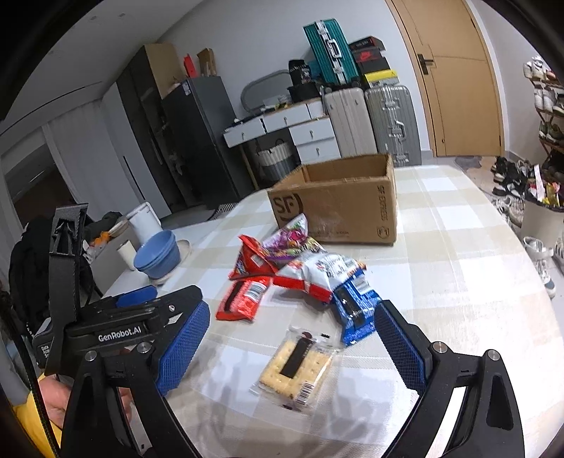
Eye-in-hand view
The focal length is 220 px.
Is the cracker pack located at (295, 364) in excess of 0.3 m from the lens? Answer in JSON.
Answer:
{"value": false}
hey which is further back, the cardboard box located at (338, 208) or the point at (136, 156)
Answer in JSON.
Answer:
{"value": "point at (136, 156)"}
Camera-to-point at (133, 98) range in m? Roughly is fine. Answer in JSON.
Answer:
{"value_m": 2.0}
